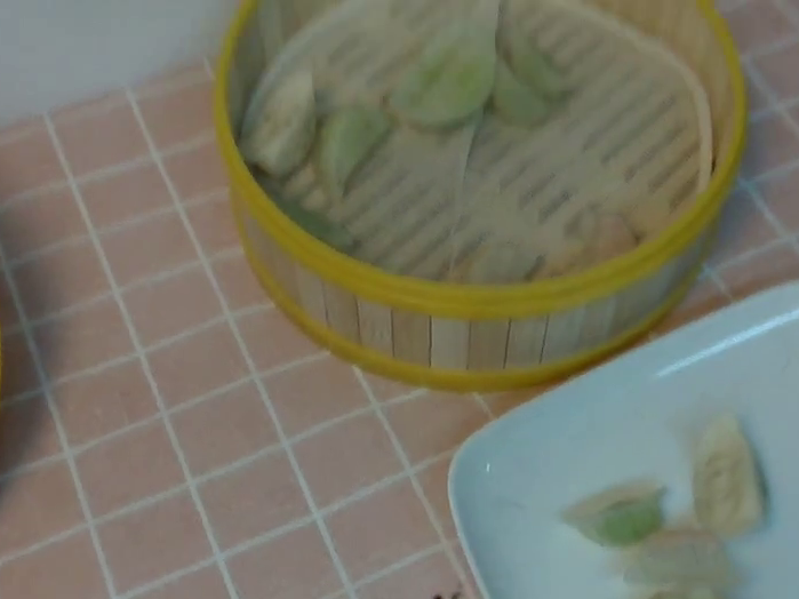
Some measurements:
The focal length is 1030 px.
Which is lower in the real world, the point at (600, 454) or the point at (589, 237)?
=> It's the point at (600, 454).
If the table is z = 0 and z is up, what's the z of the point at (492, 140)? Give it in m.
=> Its height is 0.034 meters.
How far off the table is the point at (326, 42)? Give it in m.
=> It's 0.038 meters up.
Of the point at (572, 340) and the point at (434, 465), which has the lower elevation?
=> It's the point at (434, 465).
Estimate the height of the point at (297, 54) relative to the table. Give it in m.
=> Its height is 0.038 meters.
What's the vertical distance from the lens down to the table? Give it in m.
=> It's 0.436 meters up.
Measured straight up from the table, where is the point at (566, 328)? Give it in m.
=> Its height is 0.040 meters.
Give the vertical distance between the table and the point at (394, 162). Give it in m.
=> It's 0.032 meters up.
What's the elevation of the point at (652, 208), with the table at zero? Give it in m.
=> It's 0.033 meters up.
